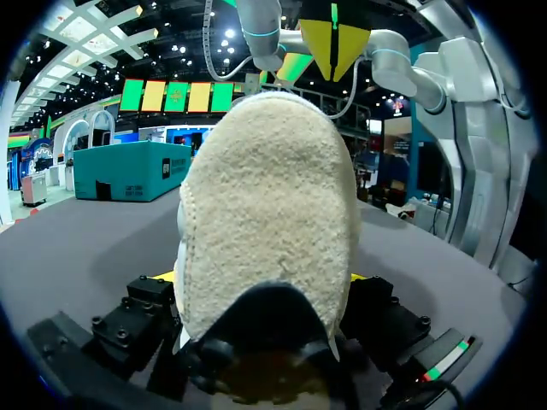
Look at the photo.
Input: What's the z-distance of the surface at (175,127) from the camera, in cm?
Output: Close to 445.1 cm.
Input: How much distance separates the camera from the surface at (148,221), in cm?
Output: Somewhere near 25.4 cm.
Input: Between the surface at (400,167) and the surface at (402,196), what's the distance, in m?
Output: Somewhere around 0.658 m.
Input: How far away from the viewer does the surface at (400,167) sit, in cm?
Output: Maybe 302.4 cm.
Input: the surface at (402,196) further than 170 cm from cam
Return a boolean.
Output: true
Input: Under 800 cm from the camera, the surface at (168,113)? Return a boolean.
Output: true
